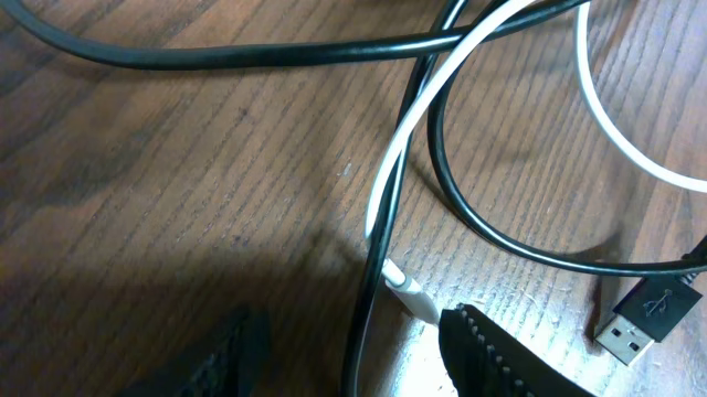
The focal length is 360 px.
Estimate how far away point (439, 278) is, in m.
0.115
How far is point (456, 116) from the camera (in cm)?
12.9
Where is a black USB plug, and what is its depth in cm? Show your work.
Location: (661, 298)
Endpoints: (612, 353), (679, 279)
Size in pixels = sqrt((679 - 612)**2 + (353 - 279)**2) = 100 px
Real size ~ 3.2 cm
Distance from the camera = focal length * real size / size in pixels = 360 * 3.2 / 100 = 11.5 cm
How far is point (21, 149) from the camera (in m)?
0.093
